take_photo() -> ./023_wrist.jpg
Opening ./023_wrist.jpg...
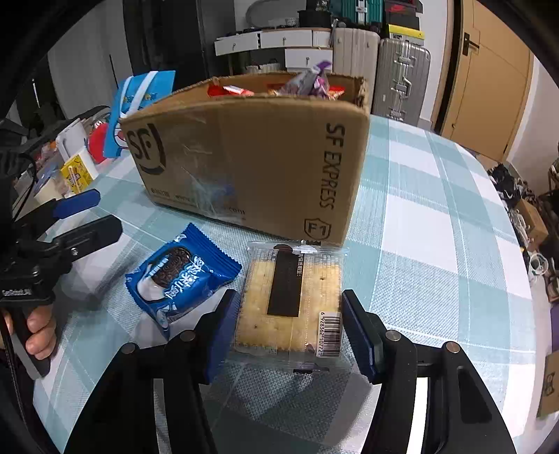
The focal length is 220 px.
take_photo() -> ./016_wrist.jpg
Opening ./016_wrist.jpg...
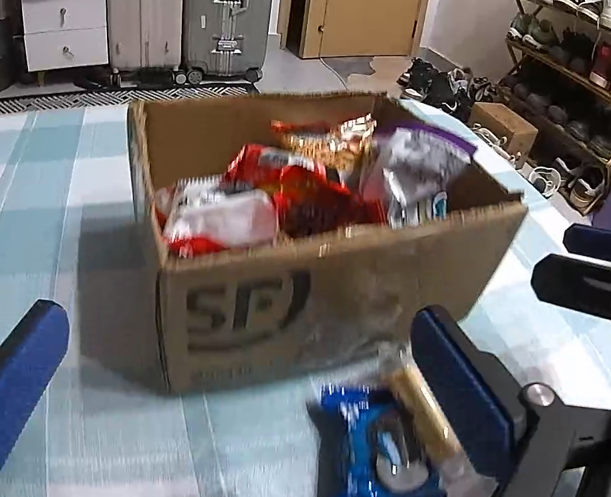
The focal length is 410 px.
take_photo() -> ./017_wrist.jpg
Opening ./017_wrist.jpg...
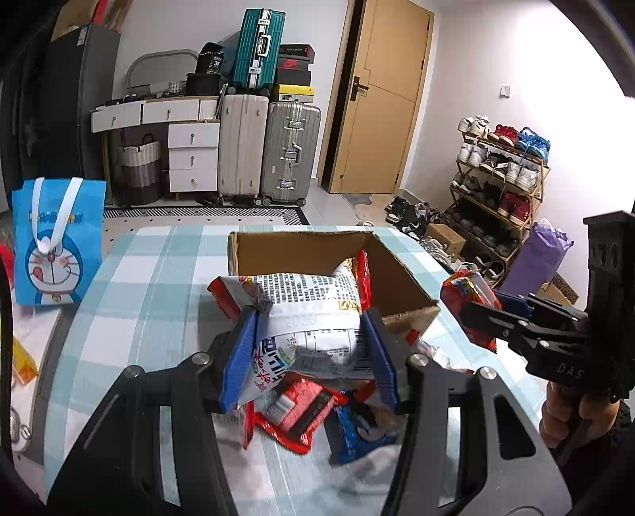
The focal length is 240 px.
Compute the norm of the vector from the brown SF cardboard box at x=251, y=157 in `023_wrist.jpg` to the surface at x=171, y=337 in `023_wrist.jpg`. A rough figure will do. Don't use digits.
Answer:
one hundred forty millimetres
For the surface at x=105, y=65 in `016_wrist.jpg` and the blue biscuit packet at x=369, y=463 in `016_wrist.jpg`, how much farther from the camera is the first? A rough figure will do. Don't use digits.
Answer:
one thousand five hundred thirty-six millimetres
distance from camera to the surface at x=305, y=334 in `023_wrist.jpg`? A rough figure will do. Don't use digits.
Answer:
one hundred millimetres
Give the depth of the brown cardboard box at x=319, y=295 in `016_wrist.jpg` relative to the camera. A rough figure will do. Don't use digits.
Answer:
two hundred thirteen millimetres
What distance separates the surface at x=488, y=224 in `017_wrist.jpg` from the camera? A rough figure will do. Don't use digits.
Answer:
one thousand seven hundred thirty-seven millimetres
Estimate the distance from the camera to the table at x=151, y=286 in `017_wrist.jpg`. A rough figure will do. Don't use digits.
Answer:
four hundred nine millimetres
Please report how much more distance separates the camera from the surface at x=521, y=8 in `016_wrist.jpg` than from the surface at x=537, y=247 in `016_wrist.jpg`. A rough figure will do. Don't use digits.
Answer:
one thousand three hundred fourteen millimetres
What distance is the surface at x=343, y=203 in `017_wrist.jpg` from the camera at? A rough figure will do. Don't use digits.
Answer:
two thousand four hundred ninety-five millimetres
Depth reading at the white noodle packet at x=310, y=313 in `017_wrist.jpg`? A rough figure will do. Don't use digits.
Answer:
ninety-nine millimetres
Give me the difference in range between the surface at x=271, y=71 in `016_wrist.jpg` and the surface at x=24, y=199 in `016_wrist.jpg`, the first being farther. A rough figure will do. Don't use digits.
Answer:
one thousand eight hundred thirty-five millimetres
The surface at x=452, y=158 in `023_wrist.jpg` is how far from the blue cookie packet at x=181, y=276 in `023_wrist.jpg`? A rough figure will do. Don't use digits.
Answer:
four hundred forty-seven millimetres
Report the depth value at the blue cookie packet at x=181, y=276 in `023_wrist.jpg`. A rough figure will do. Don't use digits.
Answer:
one hundred thirty-five millimetres
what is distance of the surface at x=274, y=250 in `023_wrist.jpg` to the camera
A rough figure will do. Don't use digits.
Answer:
one hundred forty-one millimetres
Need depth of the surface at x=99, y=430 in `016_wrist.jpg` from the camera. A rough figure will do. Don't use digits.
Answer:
two hundred thirty-four millimetres
